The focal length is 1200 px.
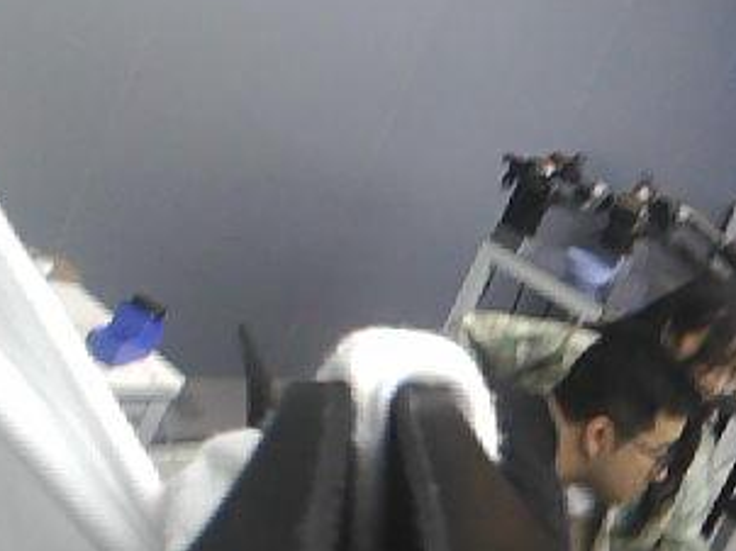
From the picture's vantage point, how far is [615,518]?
6.804 feet

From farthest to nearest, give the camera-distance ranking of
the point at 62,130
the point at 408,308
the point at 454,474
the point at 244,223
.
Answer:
the point at 408,308, the point at 244,223, the point at 62,130, the point at 454,474

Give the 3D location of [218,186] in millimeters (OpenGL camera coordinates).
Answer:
(-415, 246, -3311)

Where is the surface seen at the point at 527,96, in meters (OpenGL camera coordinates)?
(0.555, 0.621, -4.137)

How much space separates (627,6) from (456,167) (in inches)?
36.68

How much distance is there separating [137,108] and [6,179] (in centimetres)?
37.3

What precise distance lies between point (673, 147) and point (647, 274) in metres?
1.75

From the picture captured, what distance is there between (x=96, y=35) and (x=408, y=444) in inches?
110.90

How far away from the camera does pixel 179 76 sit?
302.2 cm

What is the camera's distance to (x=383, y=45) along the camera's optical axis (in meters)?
3.49

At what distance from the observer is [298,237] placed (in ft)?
11.96

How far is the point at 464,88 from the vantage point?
3.87m

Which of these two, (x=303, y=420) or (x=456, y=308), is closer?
(x=303, y=420)

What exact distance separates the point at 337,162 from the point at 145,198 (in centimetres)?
68.8

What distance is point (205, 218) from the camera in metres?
3.34

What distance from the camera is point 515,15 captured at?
12.685ft

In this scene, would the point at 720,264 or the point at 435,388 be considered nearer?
the point at 435,388

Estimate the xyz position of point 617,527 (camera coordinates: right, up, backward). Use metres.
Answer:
(0.416, -0.416, -2.073)

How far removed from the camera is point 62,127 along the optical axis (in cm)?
285.4

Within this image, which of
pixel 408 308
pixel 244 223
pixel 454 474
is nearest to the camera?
pixel 454 474

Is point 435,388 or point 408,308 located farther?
point 408,308

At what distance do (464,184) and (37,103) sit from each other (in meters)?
1.74

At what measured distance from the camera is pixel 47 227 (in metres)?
2.98
